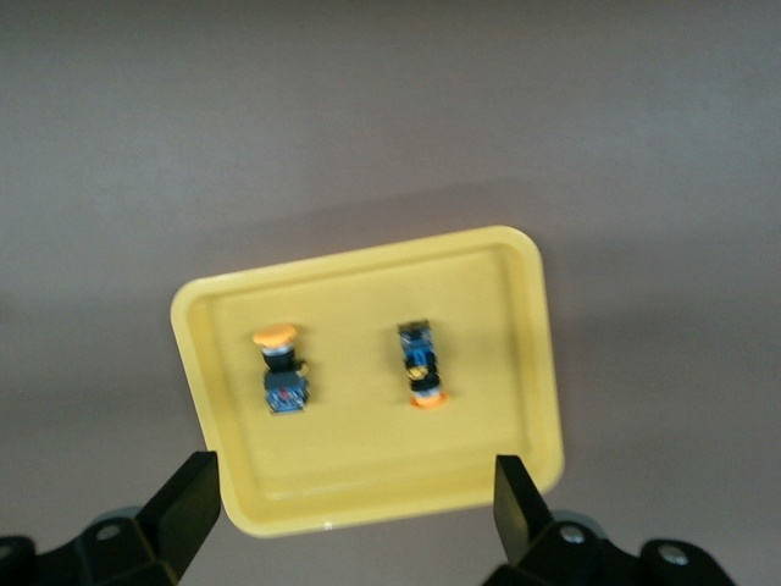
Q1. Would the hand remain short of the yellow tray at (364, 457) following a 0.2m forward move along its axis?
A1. yes

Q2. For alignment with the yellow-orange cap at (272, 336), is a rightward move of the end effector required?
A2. no

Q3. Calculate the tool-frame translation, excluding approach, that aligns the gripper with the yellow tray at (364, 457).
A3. 1.6cm left, 14.2cm down.

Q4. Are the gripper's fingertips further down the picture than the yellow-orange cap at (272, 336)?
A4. Yes.

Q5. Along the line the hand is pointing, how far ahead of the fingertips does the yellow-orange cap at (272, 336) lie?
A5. 26.8cm forward.

